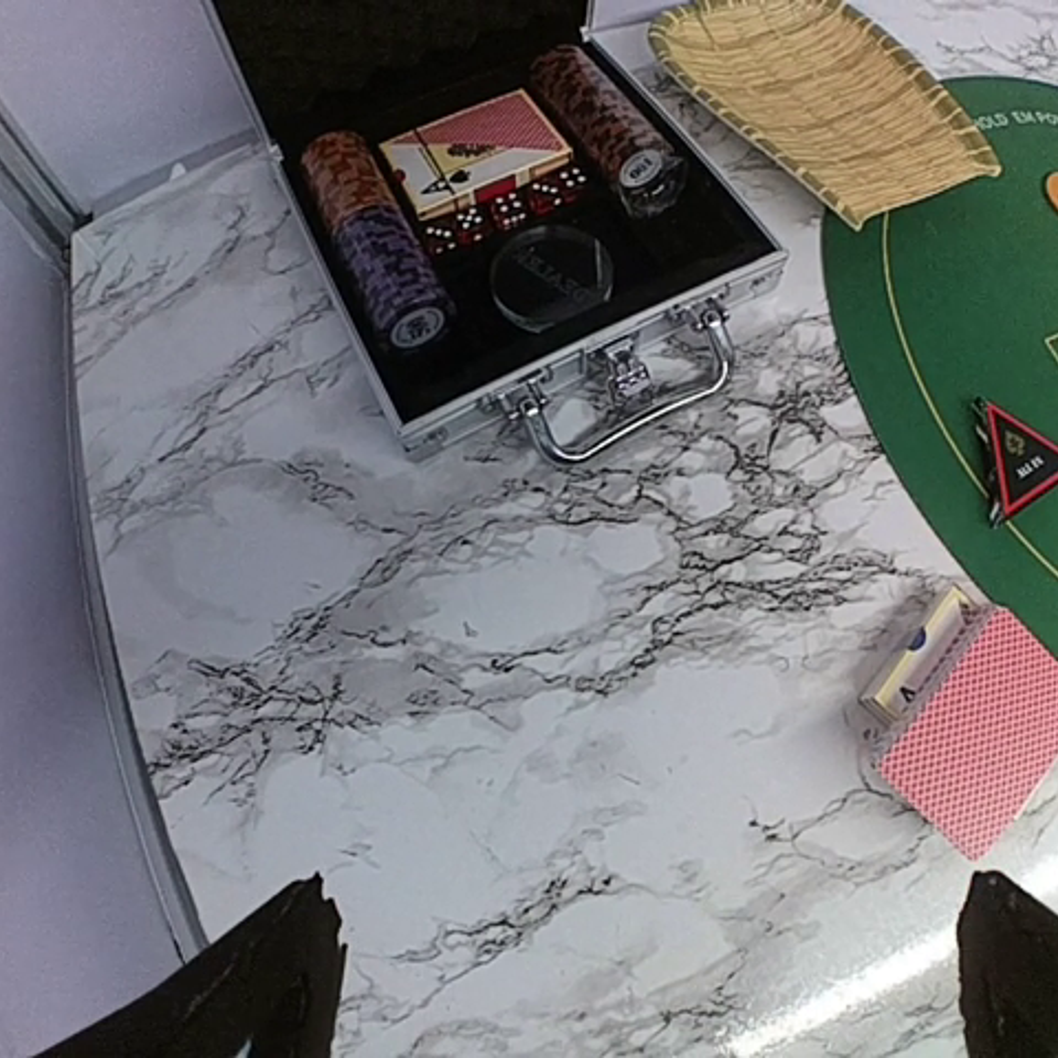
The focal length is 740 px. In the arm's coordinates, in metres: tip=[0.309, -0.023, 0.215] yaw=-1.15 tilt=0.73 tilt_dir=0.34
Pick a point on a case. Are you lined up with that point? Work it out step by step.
Case: at (369, 67)
Spot straight below the gripper: (611, 819)
Gap right in the picture ≈ -0.136 m
Gap up in the picture ≈ 0.371 m
Picture right, in the arm's axes = (cos(yaw), sin(yaw)) = (cos(-1.15), sin(-1.15)) = (0.408, -0.913)
Picture up, in the arm's axes = (-sin(yaw), cos(yaw)) = (0.913, 0.408)
Move = gap right · picture right + gap up · picture up = -0.136 · (0.408, -0.913) + 0.371 · (0.913, 0.408) = (0.283, 0.276) m
Goal = tip + move = (0.309, -0.023) + (0.283, 0.276) = (0.592, 0.253) m
Length of the move = √(0.283² + 0.276²) = 0.395 m
Lined up (within 0.02 m)? 0.395 ≥ 0.02, so no
